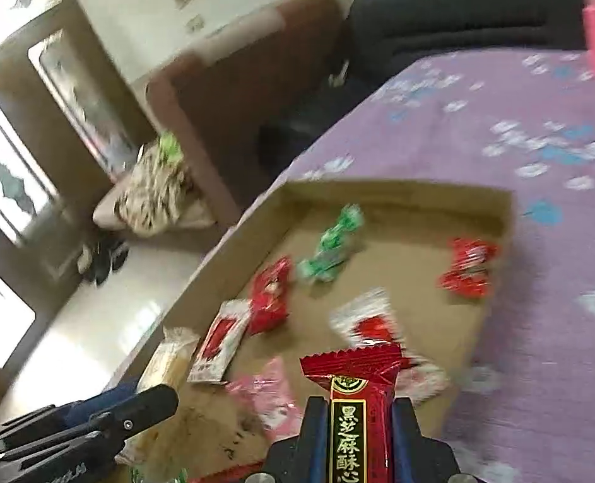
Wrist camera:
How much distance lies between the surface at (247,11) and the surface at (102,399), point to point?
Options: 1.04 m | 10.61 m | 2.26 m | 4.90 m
2.26 m
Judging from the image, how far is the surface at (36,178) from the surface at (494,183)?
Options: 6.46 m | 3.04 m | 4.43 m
3.04 m
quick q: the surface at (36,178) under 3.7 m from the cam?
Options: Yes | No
Yes
